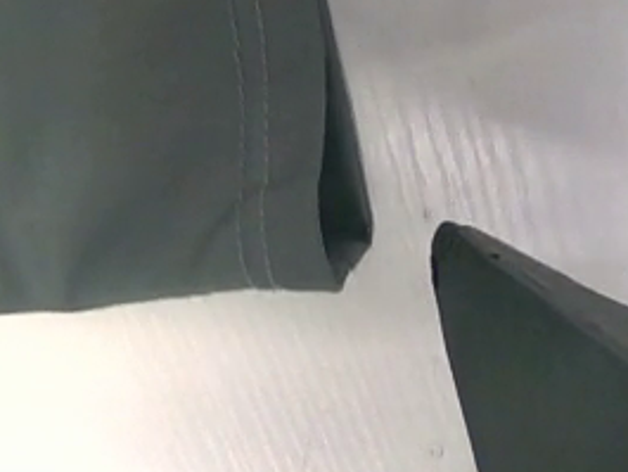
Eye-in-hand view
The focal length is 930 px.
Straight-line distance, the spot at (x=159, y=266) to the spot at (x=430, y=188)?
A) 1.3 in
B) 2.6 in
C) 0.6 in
B
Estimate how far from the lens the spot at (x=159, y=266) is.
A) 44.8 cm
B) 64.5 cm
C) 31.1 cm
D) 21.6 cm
D
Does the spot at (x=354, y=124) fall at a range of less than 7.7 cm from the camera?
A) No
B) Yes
A
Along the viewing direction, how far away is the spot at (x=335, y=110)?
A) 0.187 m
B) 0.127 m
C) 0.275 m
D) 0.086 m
A
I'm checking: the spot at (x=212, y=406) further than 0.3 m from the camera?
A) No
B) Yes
A
